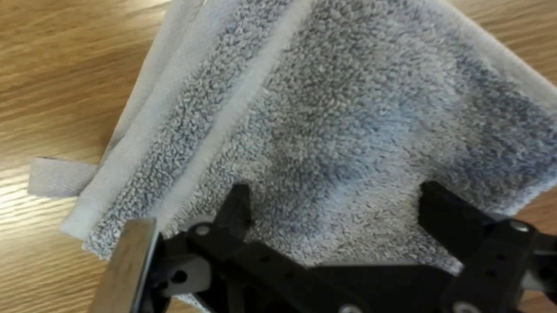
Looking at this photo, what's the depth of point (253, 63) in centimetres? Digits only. 14.9
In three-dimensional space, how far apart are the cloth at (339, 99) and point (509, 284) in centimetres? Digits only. 9.5
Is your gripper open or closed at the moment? Open
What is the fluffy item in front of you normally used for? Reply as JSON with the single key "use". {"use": "drying things"}
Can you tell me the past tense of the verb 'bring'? Brought
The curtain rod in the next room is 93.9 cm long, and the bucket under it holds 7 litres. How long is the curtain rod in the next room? The curtain rod is 93.9 cm long.
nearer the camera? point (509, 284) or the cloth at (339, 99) point (509, 284)
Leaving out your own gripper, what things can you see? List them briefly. A grey towel, a wooden surface
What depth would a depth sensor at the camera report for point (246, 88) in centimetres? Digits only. 15.1
